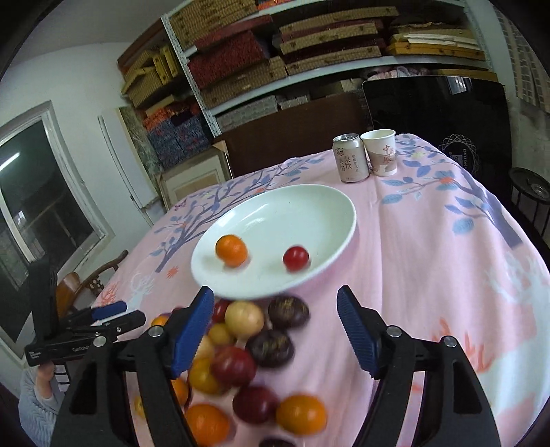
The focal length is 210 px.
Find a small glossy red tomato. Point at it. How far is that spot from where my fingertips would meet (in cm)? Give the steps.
Where the fingertips would meet: at (278, 293), depth ≈ 12.9 cm
Small glossy red tomato: at (296, 258), depth ≈ 24.9 cm
Forward = object depth − fingertip depth = 24.9 − 12.9 = 12.0 cm
Right of the fingertips ≈ 2.2 cm
Down from the fingertips ≈ -0.8 cm
Straight-line distance = √(forward² + right² + down²) = √(12.0² + 2.2² + (-0.8)²) = 12.2 cm
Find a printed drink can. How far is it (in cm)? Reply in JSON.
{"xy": [350, 158], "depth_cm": 37.0}
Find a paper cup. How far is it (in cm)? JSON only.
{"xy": [381, 152], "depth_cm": 34.4}
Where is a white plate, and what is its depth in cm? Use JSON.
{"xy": [330, 203], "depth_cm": 33.4}
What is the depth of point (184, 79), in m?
1.12
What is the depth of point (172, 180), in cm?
138.6
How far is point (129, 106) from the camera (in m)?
1.15
